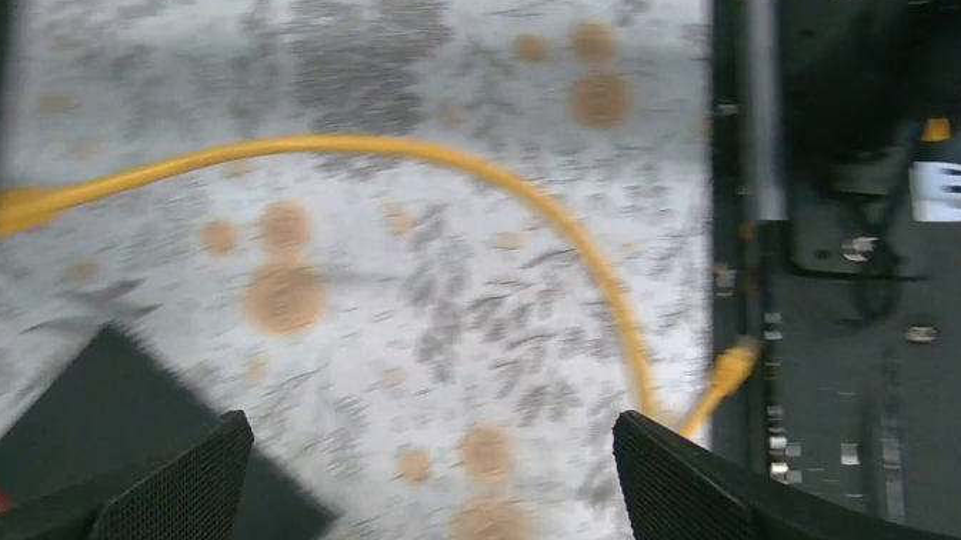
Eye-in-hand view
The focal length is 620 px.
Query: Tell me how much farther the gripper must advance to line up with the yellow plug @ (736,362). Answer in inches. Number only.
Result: 4.8
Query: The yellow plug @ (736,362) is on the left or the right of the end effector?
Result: right
